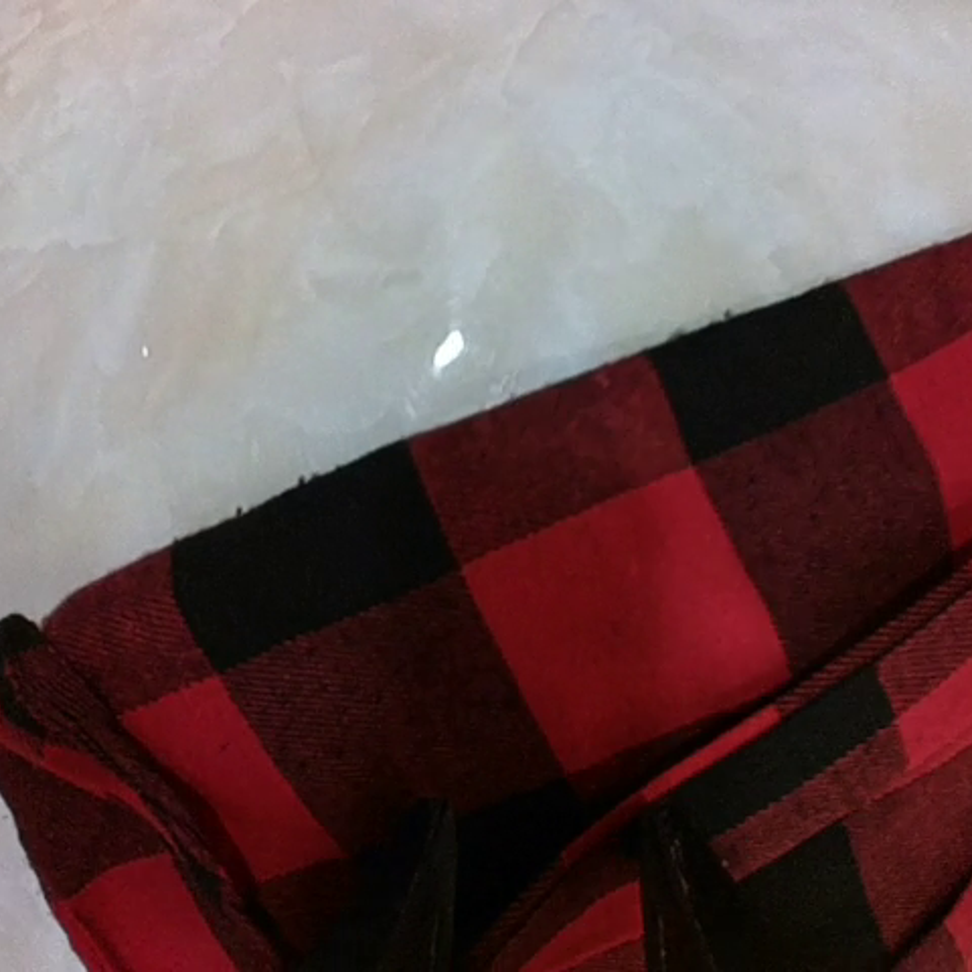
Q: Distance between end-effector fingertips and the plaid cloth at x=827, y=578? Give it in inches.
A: Around 2.3 inches.
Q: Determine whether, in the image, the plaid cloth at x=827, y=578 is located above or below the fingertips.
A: Above.
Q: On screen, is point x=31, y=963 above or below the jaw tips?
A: Below.
